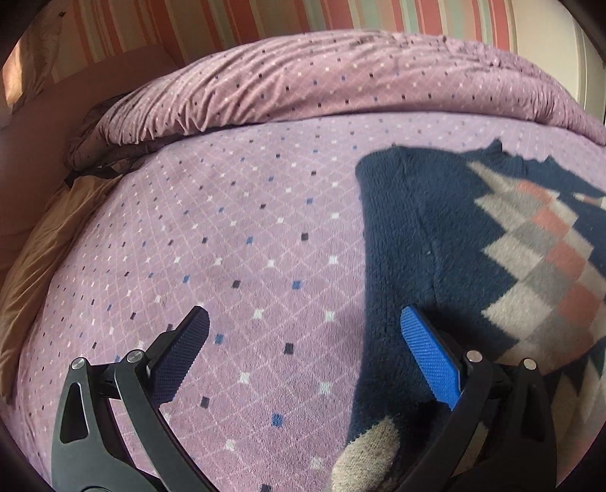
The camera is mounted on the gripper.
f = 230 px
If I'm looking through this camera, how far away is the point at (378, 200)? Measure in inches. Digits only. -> 6.5
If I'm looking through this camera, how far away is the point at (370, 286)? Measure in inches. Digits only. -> 5.3
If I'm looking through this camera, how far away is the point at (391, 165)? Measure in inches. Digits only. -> 6.8
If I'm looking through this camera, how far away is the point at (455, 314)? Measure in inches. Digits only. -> 4.0
